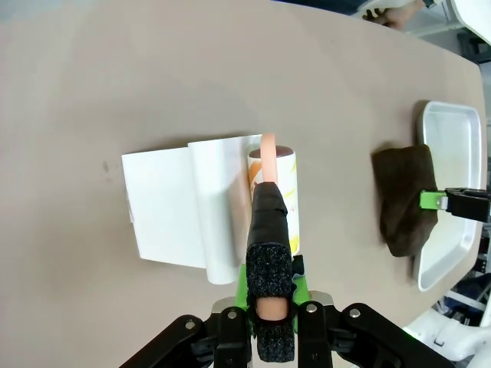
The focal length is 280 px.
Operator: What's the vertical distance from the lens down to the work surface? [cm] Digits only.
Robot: 27
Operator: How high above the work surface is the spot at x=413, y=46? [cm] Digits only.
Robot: 0
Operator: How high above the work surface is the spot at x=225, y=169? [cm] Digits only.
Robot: 9
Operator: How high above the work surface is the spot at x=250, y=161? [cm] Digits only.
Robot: 8
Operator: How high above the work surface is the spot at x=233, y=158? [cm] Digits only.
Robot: 9
